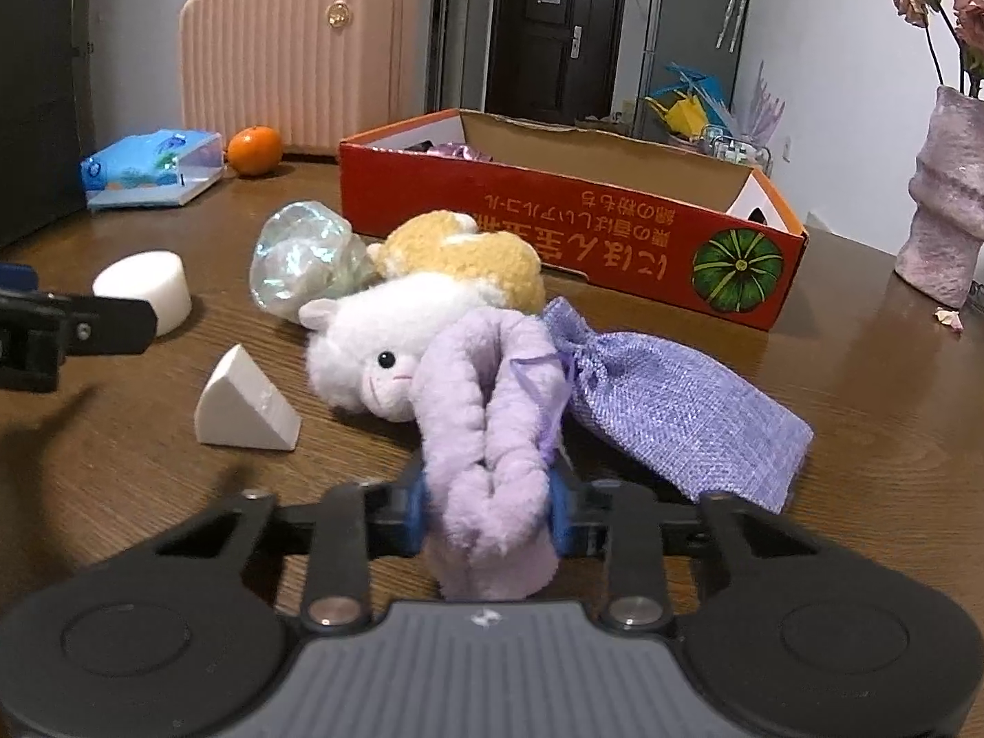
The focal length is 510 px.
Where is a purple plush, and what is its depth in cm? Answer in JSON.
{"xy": [480, 478], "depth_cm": 11.8}
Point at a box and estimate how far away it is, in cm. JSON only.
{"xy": [676, 226], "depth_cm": 29.7}
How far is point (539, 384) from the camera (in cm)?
13.9
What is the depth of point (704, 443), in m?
0.162
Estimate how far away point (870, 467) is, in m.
0.205
